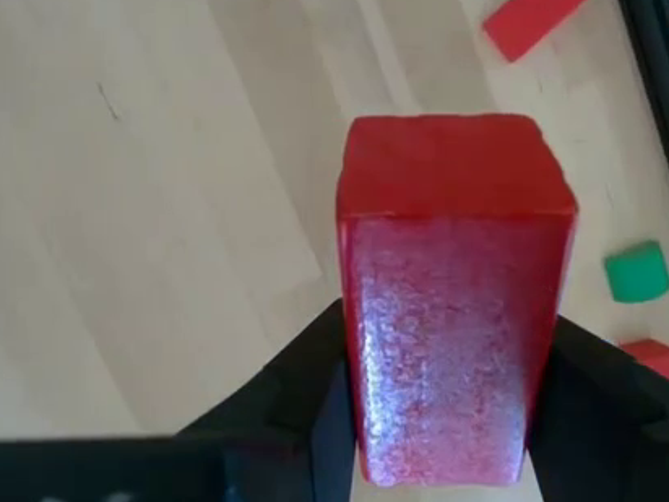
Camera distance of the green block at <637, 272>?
Close to 32.7 cm.
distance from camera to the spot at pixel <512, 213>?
It's 6.3 cm away.
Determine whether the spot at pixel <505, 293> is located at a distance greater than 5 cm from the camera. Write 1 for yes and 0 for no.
1
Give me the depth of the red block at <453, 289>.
7.1 cm from the camera.
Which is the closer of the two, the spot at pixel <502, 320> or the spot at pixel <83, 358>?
Going with the spot at pixel <502, 320>.
